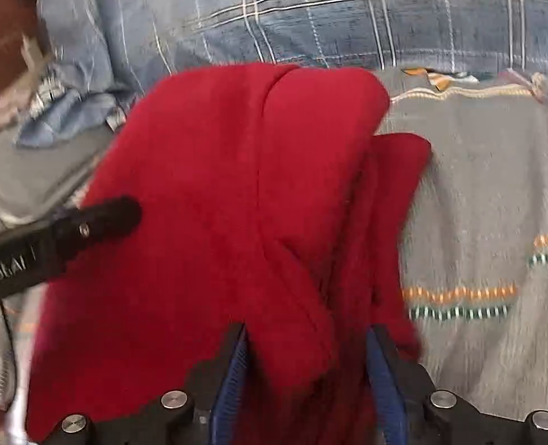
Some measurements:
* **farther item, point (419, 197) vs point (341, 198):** point (419, 197)
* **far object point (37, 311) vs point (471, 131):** point (37, 311)
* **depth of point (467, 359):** 0.115 metres
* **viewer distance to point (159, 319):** 0.127 metres
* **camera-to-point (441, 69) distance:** 0.329 metres
